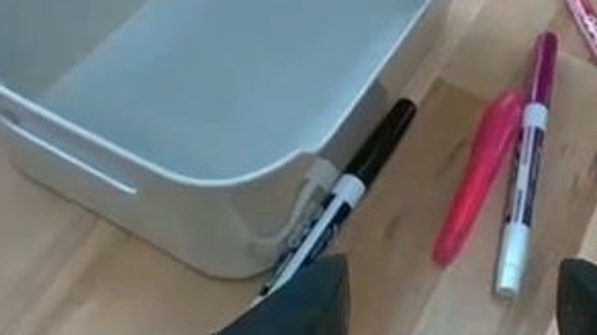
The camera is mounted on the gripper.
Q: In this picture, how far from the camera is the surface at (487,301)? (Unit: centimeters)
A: The camera is 26.3 centimeters from the surface at (487,301).
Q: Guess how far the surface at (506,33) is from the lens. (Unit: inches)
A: It's roughly 14.0 inches from the lens.
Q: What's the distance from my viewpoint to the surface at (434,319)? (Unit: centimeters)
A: About 25.9 centimeters from the camera.
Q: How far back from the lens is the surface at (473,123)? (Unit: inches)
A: The depth is 12.5 inches.
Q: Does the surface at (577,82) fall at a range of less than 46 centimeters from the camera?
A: Yes.
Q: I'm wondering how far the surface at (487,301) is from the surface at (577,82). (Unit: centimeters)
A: Straight line: 14.2 centimeters.
